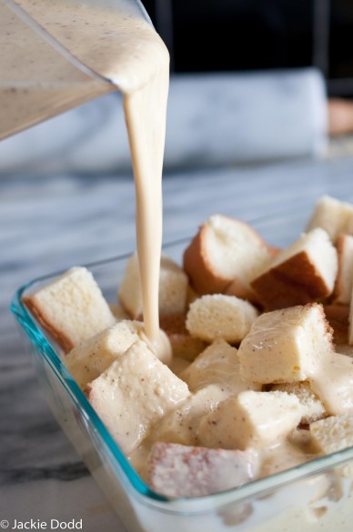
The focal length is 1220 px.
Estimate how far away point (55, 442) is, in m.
0.513
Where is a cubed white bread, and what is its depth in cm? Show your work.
Position in the image: (135, 395)
Edges: (111, 434), (157, 359)
Size in the image = sqrt((157 - 111)**2 + (434 - 359)**2) = 88 px
Physical size ~ 3.3 cm
Depth = focal length * physical size / size in the image = 1220 * 3.3 / 88 = 45.8 cm
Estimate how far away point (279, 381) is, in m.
0.467
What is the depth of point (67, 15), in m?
0.482
